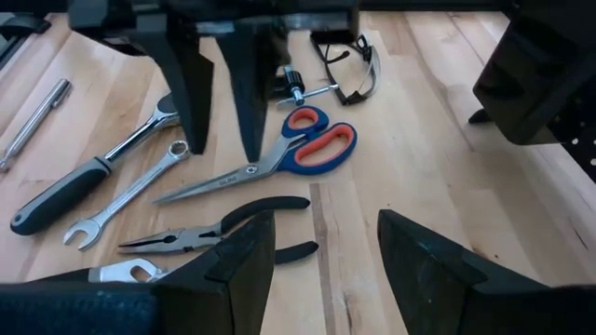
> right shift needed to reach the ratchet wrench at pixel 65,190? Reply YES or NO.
NO
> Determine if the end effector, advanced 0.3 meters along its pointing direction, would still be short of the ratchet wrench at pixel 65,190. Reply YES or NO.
NO
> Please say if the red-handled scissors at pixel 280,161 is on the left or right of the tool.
left
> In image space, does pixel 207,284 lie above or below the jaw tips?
below
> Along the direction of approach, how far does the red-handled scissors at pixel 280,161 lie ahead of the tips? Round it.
about 18 centimeters
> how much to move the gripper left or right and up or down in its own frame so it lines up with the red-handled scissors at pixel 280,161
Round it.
3 centimeters to the left, 4 centimeters down
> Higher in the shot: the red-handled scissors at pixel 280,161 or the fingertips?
the red-handled scissors at pixel 280,161
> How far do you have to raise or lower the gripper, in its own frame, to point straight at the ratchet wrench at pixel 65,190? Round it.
5 centimeters down
